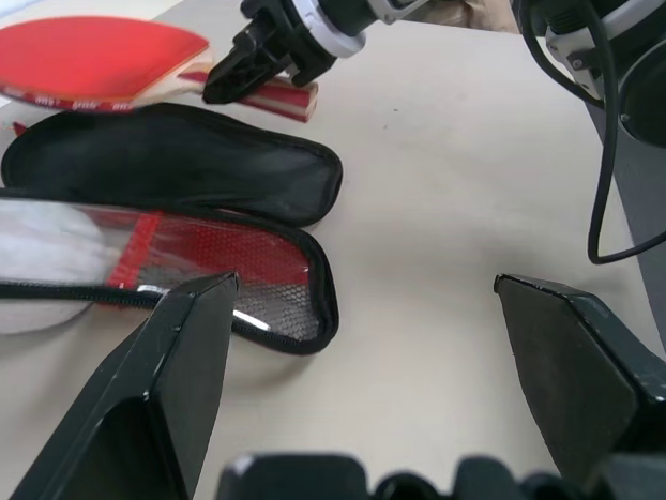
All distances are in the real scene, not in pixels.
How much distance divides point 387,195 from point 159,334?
285 millimetres

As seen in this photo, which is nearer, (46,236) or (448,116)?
(46,236)

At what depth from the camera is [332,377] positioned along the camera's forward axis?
0.230 meters

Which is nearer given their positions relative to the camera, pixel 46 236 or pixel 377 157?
pixel 46 236

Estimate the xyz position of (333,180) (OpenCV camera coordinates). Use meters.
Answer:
(0.000, -0.056, 0.341)

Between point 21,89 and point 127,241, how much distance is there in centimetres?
13.0

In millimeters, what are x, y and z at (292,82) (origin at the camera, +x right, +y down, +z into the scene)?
(-26, -106, 268)

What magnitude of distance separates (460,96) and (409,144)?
0.364ft

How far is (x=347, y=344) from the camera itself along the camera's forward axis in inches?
9.60

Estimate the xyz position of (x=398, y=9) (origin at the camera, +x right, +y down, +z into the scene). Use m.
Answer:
(0.036, -0.132, 0.228)

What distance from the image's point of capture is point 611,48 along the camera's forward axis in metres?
0.209

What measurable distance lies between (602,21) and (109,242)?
0.285 meters

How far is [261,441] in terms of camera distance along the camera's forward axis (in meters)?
0.206

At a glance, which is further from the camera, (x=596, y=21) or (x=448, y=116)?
(x=448, y=116)

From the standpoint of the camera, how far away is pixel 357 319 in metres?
0.256

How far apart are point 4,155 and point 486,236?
39.1 cm

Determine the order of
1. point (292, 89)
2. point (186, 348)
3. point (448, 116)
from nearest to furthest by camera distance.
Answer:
1. point (186, 348)
2. point (292, 89)
3. point (448, 116)

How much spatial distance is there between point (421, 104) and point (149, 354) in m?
0.424

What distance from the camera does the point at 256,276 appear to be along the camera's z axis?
267mm

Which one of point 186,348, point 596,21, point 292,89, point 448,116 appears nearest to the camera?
point 186,348

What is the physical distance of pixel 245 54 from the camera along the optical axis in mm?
255

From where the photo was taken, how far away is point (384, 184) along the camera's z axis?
1.135 feet

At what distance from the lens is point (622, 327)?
0.068m
